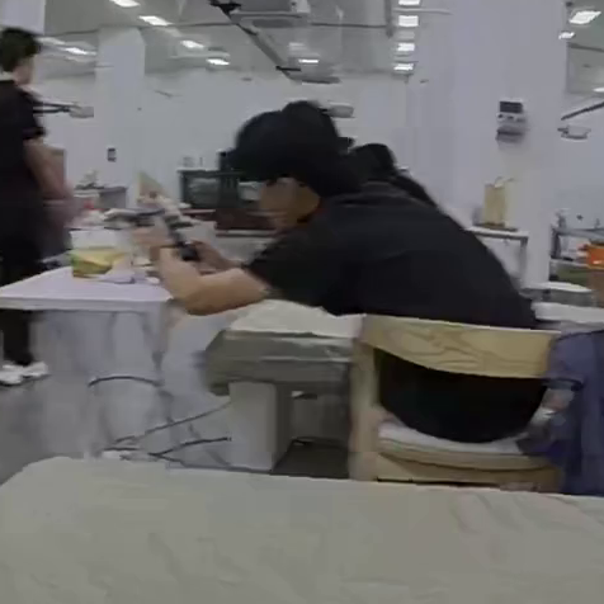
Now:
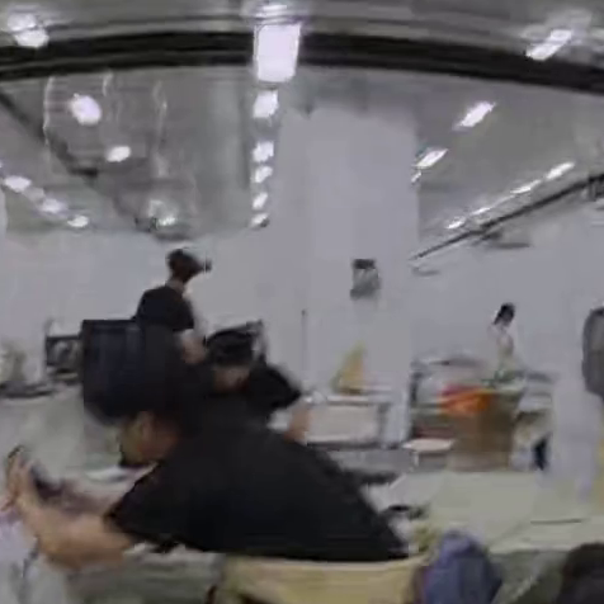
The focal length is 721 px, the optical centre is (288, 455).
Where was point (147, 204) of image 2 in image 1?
[288, 44]
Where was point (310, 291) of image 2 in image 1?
[454, 128]
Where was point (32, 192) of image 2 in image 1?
[169, 30]
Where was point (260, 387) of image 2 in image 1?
[404, 186]
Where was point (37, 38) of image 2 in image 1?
out of view
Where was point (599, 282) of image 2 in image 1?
out of view
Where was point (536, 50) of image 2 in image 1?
out of view
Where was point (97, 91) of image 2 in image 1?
out of view
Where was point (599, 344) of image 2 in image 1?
out of view
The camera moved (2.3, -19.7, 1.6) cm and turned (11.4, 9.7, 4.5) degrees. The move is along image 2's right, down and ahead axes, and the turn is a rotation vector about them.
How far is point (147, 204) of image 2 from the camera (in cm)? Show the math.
Match in image 1: (288, 44)
Lens distortion: too large to triangulate
Depth ≈ 738.0 cm
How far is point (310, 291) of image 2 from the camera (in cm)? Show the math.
Match in image 1: (454, 128)
Lens distortion: too large to triangulate
Depth ≈ 658.0 cm
